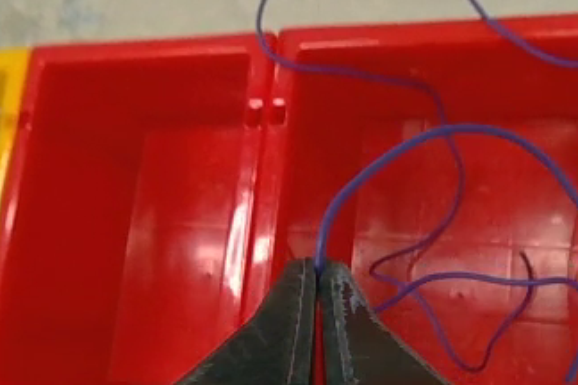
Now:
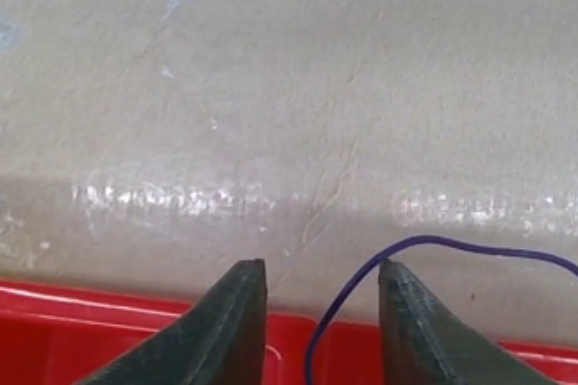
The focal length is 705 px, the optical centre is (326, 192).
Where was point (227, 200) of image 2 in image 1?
hidden
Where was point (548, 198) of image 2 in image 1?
hidden
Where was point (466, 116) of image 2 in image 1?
out of view
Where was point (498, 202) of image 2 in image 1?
hidden
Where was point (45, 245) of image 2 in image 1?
hidden
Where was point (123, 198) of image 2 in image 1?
hidden
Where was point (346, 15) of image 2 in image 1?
out of view
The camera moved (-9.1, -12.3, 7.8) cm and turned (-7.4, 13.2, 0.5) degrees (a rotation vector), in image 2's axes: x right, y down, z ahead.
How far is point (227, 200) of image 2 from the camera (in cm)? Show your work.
Match in image 1: hidden, so can't triangulate
Depth ~ 25.3 cm
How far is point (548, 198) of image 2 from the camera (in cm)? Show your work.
Match in image 1: hidden, so can't triangulate
Depth ~ 23.7 cm
